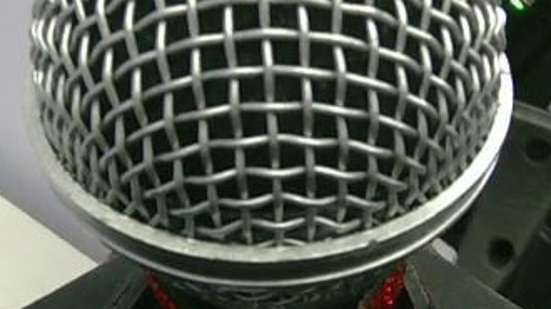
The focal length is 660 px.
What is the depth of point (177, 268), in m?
0.068
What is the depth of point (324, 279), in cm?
6.9
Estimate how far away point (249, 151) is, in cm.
6.3
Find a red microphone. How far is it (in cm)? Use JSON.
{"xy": [269, 106], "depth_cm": 6.3}
